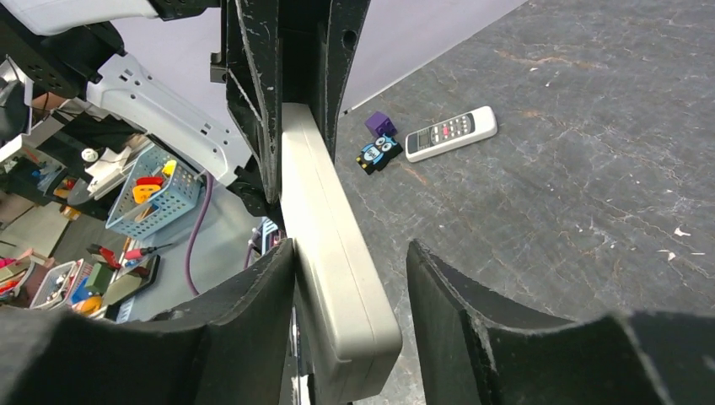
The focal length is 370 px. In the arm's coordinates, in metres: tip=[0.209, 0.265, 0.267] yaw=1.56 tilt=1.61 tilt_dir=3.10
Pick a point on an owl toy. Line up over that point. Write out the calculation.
Owl toy: at (377, 155)
Where the gripper would land: (351, 244)
Error right in the image ≈ -0.094 m, ignoring height (the point only appears right of the landing spot because of the viewpoint)
Error up in the image ≈ 0.359 m
Image right, in the arm's axes = (cos(yaw), sin(yaw)) = (cos(1.56), sin(1.56)) = (0.011, 1.000)
Image up, in the arm's axes = (-sin(yaw), cos(yaw)) = (-1.000, 0.011)
Move = error right · image right + error up · image up = -0.094 · (0.011, 1.000) + 0.359 · (-1.000, 0.011) = (-0.360, -0.090) m
Goal = tip + move = (0.209, 0.265) + (-0.360, -0.090) = (-0.151, 0.175) m
Length of the move = √((-0.360)² + (-0.090)²) = 0.371 m
Already lined up (within 0.02 m)? 0.371 ≥ 0.02, so no
